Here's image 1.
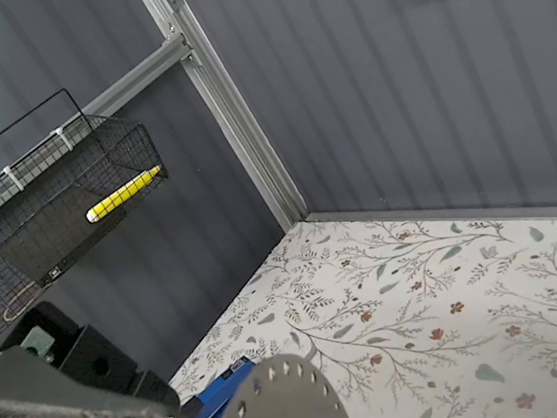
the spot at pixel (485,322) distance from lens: 600 millimetres
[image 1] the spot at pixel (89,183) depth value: 777 millimetres
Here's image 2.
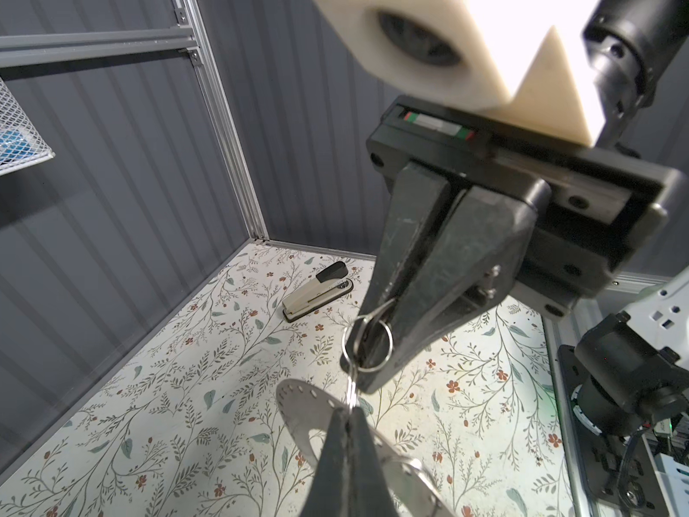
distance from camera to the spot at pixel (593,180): 88 millimetres
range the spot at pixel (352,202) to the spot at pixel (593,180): 637 millimetres
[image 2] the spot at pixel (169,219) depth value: 631 millimetres
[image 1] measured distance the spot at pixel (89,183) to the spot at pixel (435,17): 515 millimetres
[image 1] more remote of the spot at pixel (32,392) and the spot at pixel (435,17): the spot at pixel (435,17)
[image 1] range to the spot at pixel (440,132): 741 millimetres
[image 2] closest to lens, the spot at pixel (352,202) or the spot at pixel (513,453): the spot at pixel (513,453)
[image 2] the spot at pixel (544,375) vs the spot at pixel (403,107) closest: the spot at pixel (403,107)
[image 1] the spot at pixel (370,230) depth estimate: 857 millimetres
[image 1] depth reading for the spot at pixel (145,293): 858 millimetres
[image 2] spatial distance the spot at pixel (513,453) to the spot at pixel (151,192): 733 millimetres
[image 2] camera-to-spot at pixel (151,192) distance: 589 millimetres
